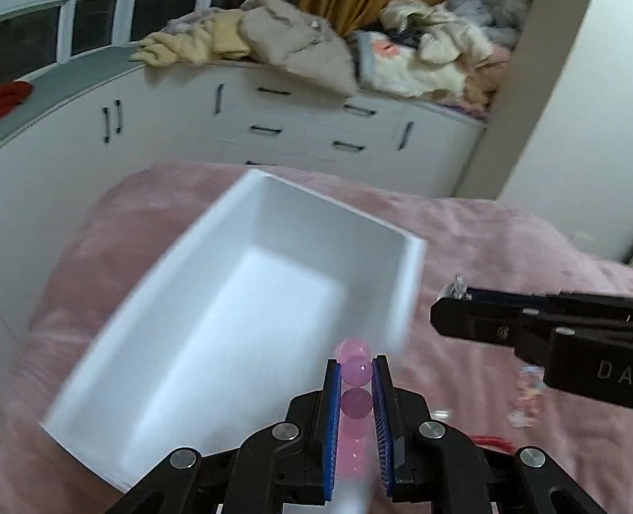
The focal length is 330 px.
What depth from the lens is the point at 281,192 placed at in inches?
12.72

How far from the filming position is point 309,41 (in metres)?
1.048

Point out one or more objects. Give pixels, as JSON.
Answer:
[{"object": "red bead bracelet", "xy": [495, 442]}, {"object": "pink bead bracelet", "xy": [355, 401]}]

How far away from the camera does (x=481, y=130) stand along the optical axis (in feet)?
4.061

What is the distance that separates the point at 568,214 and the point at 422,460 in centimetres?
152.4

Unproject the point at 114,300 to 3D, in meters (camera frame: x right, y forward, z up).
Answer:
(-0.209, 0.291, -0.039)

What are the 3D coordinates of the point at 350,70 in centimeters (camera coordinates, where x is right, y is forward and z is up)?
(11.0, 111.4, 72.0)

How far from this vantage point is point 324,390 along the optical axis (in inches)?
3.72

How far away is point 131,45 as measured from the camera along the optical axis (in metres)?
1.365

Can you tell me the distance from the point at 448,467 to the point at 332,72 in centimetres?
126.8

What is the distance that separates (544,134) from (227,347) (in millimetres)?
1201

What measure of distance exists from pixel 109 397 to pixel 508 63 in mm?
1588

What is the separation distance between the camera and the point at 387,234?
12.20 inches

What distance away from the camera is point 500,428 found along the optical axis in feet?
0.911

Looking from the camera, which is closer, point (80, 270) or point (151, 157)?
point (80, 270)

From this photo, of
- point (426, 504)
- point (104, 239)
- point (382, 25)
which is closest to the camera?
point (426, 504)

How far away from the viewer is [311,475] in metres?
0.063

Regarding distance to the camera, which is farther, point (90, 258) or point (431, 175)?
point (431, 175)
